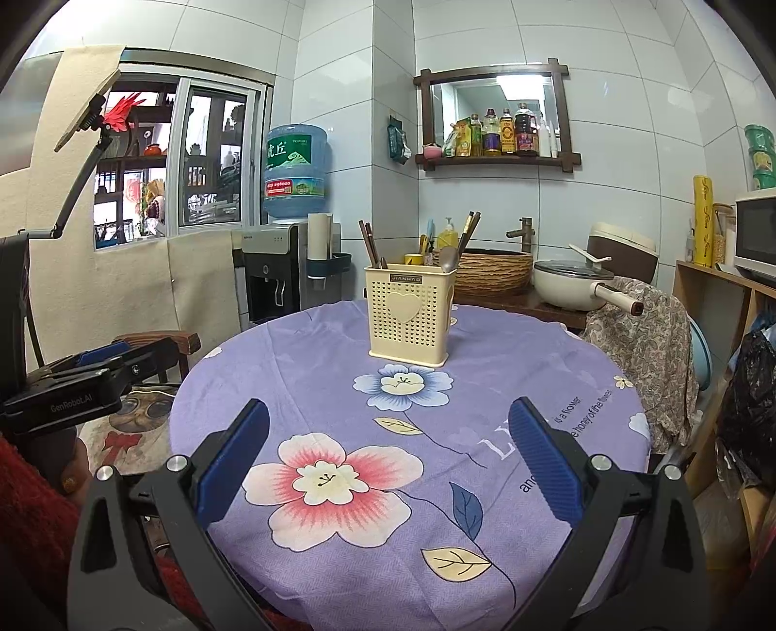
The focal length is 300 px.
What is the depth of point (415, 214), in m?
1.429
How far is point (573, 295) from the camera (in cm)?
75.0
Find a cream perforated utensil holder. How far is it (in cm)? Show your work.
Position in the image: (411, 299)
Endpoints: (368, 310), (449, 318)
Span in the image = √((449 - 368)² + (318 - 310)²) = 81 px
Actual span ≈ 13.6 cm
Distance = focal length · actual span / span in the image = 300 · 13.6 / 81 = 50.4 cm
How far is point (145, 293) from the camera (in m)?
0.826
